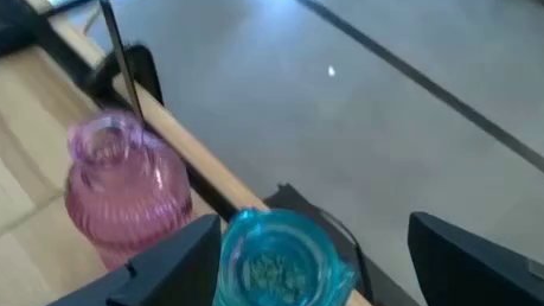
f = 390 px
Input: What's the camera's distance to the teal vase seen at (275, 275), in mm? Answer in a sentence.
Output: Measured from the camera, the teal vase seen at (275, 275) is 142 millimetres away.
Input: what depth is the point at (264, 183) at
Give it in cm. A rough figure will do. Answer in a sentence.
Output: In this image, the depth of the point at (264, 183) is roughly 135 centimetres.
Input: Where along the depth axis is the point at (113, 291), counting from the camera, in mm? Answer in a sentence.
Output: Along the camera's viewing axis, the point at (113, 291) is 63 millimetres out.
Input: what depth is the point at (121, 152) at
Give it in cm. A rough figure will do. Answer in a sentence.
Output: The camera sees the point at (121, 152) at a depth of 17 centimetres.
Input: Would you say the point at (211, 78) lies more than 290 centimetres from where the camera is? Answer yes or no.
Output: No
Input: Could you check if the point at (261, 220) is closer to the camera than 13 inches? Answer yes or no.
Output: Yes
